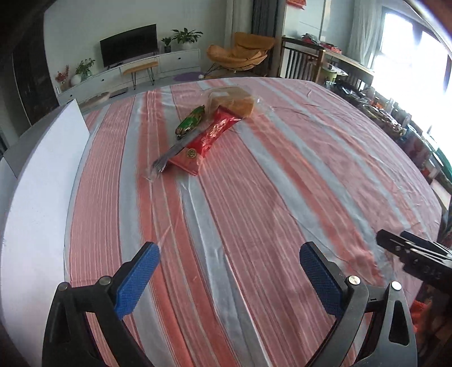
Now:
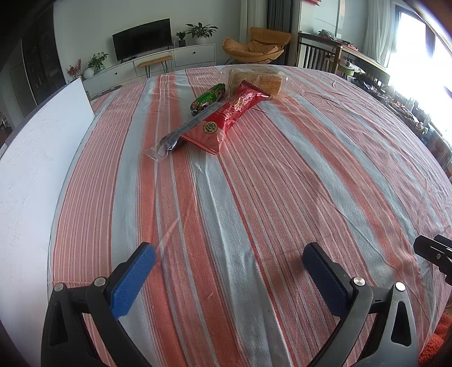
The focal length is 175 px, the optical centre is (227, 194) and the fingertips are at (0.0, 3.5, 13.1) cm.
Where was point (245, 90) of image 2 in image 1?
[220, 117]
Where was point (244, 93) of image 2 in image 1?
[219, 120]
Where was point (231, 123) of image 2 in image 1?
[208, 147]
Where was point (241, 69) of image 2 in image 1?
[218, 93]
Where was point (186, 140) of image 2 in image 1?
[172, 163]
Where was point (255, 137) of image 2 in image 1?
[227, 157]
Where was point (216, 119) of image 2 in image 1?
[196, 145]
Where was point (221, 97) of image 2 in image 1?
[200, 119]
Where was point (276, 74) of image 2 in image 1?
[250, 96]
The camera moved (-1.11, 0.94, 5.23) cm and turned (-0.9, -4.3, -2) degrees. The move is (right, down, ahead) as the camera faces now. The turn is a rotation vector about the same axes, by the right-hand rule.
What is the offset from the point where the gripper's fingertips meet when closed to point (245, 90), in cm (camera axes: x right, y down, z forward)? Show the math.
Same point in image 1: (220, 117)
Lens distortion: too large to triangulate
Depth by eye ≈ 19.1 cm
Right of the camera ≈ 2.3 cm
Down from the camera ≈ -13.1 cm
From the fingertips = (right, down, depth) − fingertips = (2.3, -13.1, 19.1) − (0.0, 3.5, 13.1) = (2.3, -16.6, 6.0) cm
Would the fingertips close on that exact spot? no
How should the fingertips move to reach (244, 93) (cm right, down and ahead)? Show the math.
Same point in image 1: (219, 120)
Lens distortion: too large to triangulate
Depth by eye ≈ 18.5 cm
Right of the camera ≈ 2.0 cm
Down from the camera ≈ -12.1 cm
From the fingertips = (right, down, depth) − fingertips = (2.0, -12.1, 18.5) − (0.0, 3.5, 13.1) = (2.0, -15.6, 5.4) cm
Would the fingertips close on that exact spot? no
